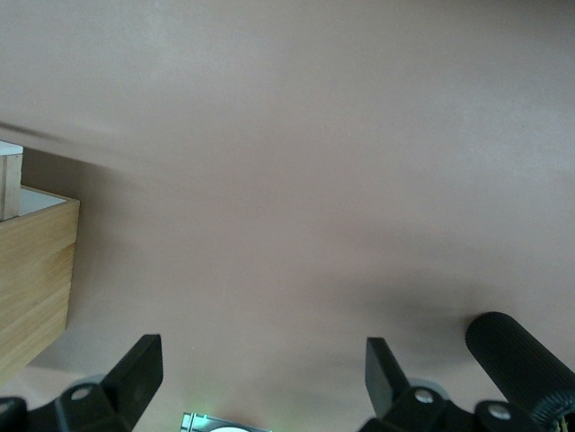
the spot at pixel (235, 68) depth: 0.509 metres
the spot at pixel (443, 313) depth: 0.601 metres
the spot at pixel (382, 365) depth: 0.122 metres
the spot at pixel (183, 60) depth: 0.509 metres
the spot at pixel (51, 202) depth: 0.529 metres
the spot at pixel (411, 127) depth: 0.523 metres
